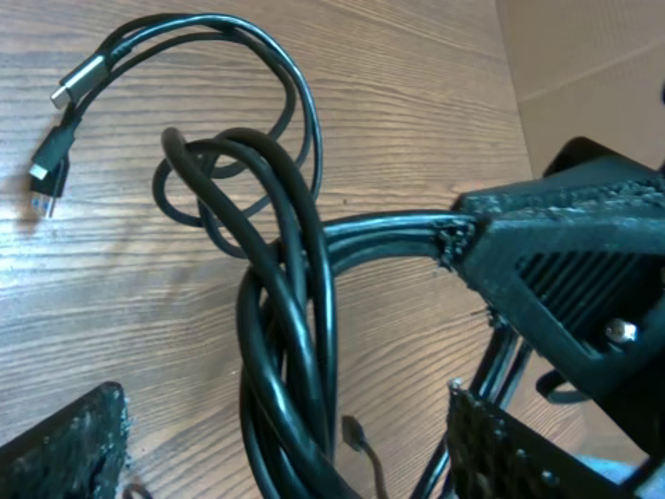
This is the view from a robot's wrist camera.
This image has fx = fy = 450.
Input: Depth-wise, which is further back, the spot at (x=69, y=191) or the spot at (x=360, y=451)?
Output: spot at (x=360, y=451)
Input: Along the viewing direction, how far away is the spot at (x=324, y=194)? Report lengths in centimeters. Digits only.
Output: 44.1
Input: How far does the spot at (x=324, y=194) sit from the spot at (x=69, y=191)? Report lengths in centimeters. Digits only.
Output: 22.9
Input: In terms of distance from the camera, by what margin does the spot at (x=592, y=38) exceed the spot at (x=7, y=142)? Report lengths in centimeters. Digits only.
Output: 43.8
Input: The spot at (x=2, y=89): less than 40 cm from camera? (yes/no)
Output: yes
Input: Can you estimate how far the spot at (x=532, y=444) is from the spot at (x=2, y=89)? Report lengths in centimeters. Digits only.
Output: 33.2
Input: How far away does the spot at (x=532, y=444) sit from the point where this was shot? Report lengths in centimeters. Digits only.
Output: 7.2
